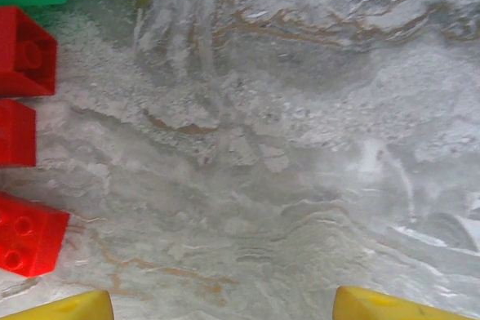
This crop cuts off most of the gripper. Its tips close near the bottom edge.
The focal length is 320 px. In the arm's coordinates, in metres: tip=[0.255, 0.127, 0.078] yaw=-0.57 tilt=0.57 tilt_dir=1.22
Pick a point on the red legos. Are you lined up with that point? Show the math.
Red legos: at (6, 228)
Spot straight below the gripper: (241, 270)
Offset right in the image ≈ -0.107 m
Offset up in the image ≈ 0.023 m
Image right, in the arm's axes = (cos(yaw), sin(yaw)) = (cos(-0.57), sin(-0.57)) = (0.842, -0.540)
Image up, in the arm's axes = (-sin(yaw), cos(yaw)) = (0.540, 0.842)
Move = offset right × image right + offset up × image up = -0.107 × (0.842, -0.540) + 0.023 × (0.540, 0.842) = (-0.078, 0.077) m
Target = tip + move = (0.255, 0.127) + (-0.078, 0.077) = (0.177, 0.204) m
Length of the move = √((-0.078)² + 0.077²) = 0.110 m
Lined up (within 0.02 m)? 0.110 ≥ 0.02, so no
